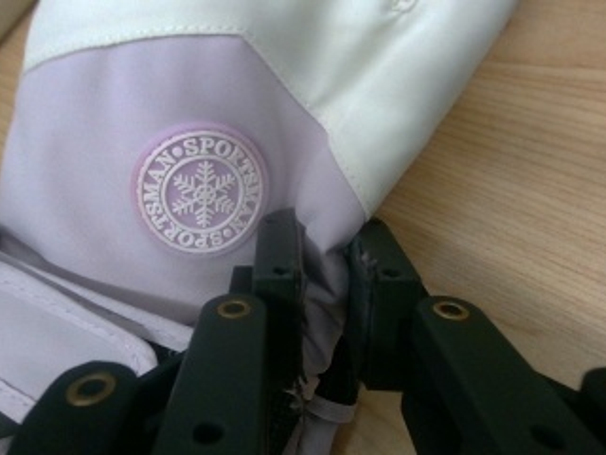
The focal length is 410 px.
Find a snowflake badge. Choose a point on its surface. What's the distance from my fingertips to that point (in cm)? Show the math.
Where the fingertips would meet: at (310, 251), depth ≈ 11.2 cm
Snowflake badge: at (201, 175), depth ≈ 8.6 cm
Ahead = object depth - fingertip depth = 8.6 - 11.2 = -2.6 cm
Right of the fingertips ≈ -2.5 cm
Down from the fingertips ≈ -1.7 cm
Straight-line distance = √(ahead² + right² + down²) = √((-2.6)² + (-2.5)² + (-1.7)²) = 4.0 cm
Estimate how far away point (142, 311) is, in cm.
8.8
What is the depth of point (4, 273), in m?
0.08
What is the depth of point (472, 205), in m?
0.12
